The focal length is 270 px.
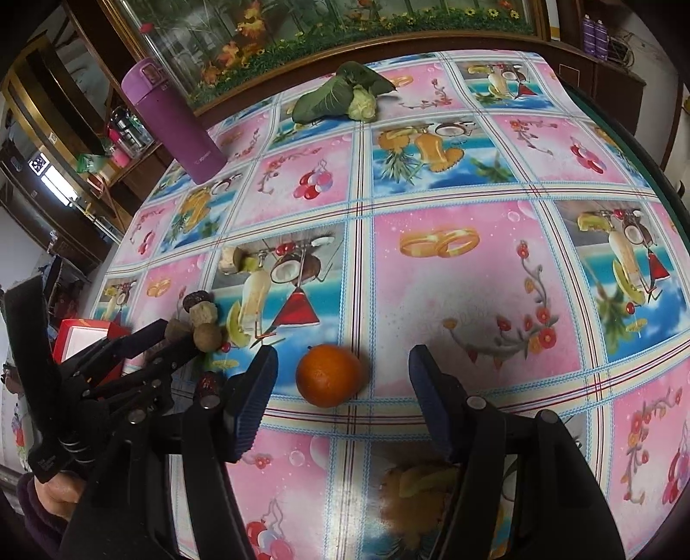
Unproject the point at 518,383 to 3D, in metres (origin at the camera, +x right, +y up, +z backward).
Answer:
(0.092, -0.052, -0.110)

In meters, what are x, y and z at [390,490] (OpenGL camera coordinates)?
(0.025, -0.105, -0.103)

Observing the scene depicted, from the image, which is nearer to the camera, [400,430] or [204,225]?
[400,430]

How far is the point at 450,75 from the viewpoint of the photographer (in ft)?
0.89

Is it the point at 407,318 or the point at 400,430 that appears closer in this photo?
the point at 400,430

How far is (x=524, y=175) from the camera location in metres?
0.17

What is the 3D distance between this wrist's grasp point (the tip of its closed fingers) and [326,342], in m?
0.03

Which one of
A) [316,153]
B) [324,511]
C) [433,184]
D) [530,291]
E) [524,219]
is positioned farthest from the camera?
[316,153]

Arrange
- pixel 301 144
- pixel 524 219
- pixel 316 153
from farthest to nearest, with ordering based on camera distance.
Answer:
1. pixel 301 144
2. pixel 316 153
3. pixel 524 219

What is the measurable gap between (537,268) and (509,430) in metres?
0.12

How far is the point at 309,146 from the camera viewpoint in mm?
289

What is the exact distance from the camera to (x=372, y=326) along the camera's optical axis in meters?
0.15

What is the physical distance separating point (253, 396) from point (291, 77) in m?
1.23

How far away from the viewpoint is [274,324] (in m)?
0.18

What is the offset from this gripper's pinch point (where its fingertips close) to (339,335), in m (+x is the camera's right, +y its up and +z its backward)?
(-0.003, 0.006, -0.028)

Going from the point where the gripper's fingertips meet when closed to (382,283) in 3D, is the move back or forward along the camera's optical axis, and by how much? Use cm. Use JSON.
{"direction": "forward", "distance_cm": 3.6}

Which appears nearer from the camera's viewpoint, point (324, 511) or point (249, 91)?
point (324, 511)

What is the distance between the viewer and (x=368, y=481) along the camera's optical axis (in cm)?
10.9

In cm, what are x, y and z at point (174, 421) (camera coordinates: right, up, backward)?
(-5.6, -4.6, -6.7)

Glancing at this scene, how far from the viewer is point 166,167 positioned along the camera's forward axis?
1130 millimetres

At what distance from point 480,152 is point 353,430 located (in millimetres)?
244

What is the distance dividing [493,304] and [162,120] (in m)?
0.42

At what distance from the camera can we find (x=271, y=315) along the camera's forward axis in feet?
0.59

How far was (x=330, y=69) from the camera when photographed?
2.749 ft

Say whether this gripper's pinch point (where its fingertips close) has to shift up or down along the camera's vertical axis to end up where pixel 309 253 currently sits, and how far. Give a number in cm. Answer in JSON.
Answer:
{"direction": "up", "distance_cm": 5.9}

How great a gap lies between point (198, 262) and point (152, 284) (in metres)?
0.09

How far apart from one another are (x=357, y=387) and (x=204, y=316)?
131 millimetres
